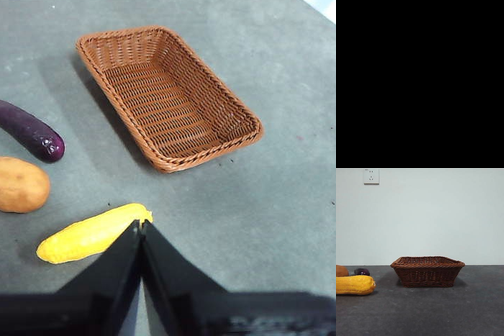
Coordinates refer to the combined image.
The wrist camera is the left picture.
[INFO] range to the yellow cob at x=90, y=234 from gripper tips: 9 inches
